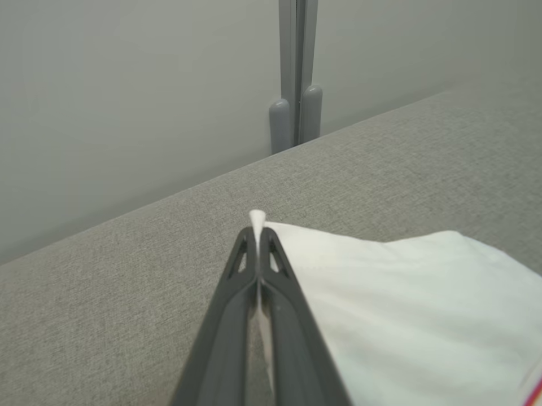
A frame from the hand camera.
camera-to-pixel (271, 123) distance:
498 mm
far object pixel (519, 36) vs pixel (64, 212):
Pixel (519, 36)
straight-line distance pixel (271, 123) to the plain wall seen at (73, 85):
298 mm
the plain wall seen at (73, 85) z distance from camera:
321 mm
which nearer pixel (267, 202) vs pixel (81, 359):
Pixel (81, 359)
